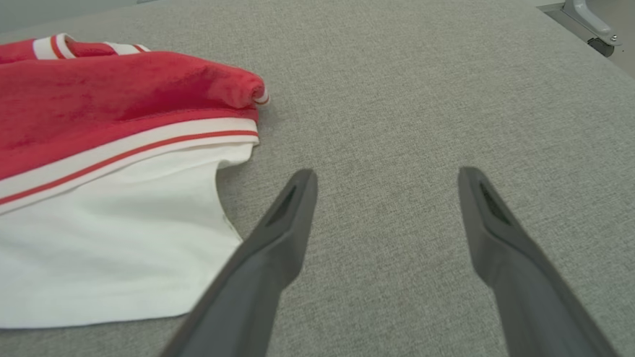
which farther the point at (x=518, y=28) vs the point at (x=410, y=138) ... the point at (x=518, y=28)
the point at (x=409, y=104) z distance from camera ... 234 millimeters
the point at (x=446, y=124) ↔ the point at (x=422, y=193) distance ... 57 millimeters
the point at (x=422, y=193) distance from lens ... 194 millimeters
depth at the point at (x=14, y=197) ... 203 millimeters
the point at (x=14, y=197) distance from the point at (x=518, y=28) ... 375 millimeters
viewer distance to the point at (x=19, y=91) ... 210 millimeters
